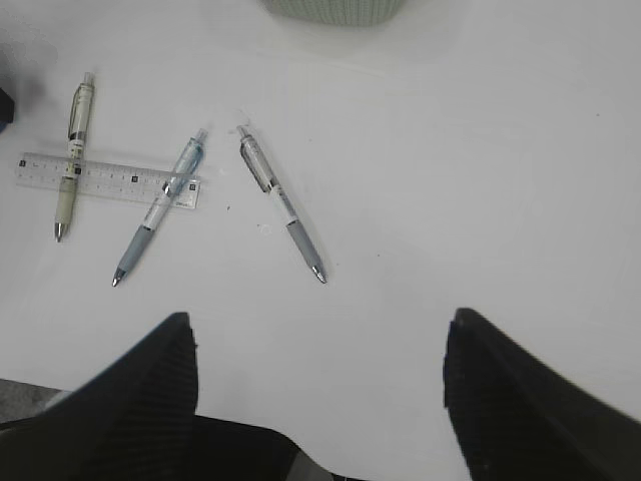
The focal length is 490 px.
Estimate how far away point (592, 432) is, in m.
0.070
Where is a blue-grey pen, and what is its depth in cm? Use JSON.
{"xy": [192, 154], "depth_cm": 41.5}
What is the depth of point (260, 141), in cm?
41.8
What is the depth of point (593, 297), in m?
0.378
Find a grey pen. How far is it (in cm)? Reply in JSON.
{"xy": [254, 157], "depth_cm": 40.8}
